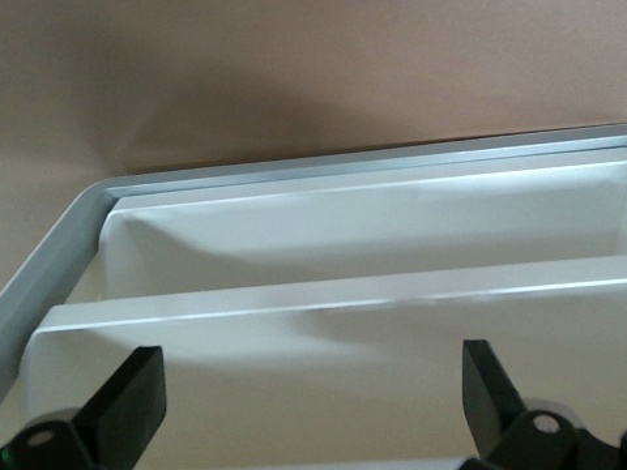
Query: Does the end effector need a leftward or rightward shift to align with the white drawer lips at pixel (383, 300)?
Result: right
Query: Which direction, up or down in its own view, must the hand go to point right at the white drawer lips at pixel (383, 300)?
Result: up
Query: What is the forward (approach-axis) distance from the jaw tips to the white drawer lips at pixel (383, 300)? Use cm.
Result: 0.9
